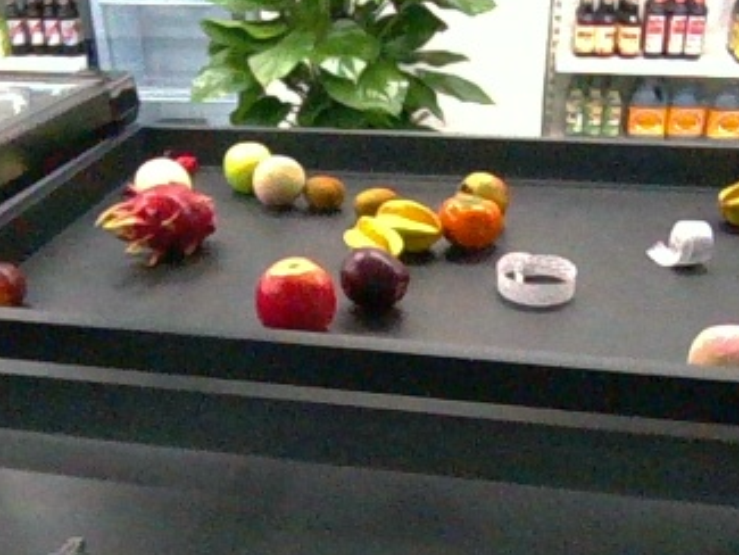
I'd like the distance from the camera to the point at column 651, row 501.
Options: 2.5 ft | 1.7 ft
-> 2.5 ft
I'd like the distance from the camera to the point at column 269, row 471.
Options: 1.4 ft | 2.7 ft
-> 2.7 ft
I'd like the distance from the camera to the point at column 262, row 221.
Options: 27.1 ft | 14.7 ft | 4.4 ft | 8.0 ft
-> 4.4 ft
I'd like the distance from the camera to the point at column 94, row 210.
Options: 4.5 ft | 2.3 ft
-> 4.5 ft
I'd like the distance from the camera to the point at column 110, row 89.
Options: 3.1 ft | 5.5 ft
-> 5.5 ft
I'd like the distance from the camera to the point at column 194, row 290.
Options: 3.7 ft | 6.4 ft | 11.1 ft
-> 3.7 ft
